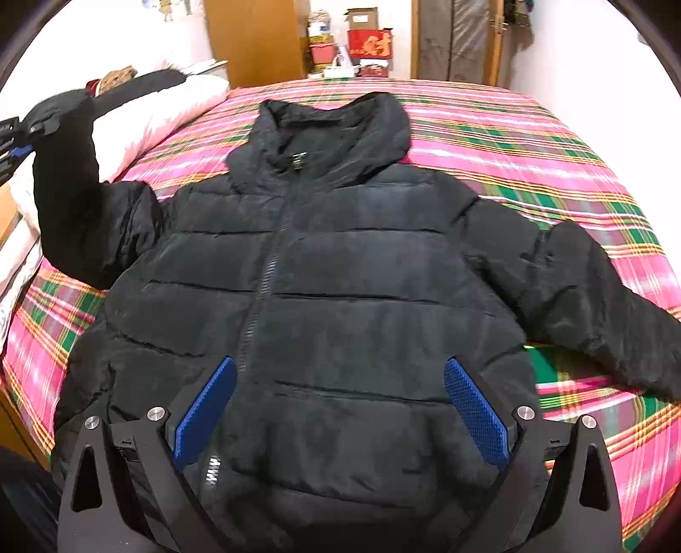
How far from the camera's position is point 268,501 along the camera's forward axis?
0.13 m

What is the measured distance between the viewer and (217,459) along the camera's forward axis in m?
0.14

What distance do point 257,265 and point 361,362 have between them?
0.460 ft

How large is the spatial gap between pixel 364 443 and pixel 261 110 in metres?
0.52

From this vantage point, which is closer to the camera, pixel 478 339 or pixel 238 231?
pixel 478 339

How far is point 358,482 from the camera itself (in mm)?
133

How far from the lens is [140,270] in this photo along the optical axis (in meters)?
0.25

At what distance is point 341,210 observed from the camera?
276 mm

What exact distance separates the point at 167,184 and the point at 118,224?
228 mm

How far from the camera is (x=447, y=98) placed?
626mm

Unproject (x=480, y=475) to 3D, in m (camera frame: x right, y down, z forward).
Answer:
(0.097, 0.128, 0.121)

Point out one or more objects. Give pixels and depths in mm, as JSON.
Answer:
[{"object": "plaid bedspread", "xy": [531, 141], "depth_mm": 426}]

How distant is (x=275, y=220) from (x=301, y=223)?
32 mm

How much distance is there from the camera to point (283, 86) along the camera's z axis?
2.822 feet

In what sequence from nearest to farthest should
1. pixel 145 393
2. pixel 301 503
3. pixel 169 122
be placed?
1. pixel 301 503
2. pixel 145 393
3. pixel 169 122

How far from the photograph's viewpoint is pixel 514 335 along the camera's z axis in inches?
7.07

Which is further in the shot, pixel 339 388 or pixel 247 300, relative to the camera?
pixel 247 300

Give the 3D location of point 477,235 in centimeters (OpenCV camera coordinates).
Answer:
(14.2, -5.2, 23.4)
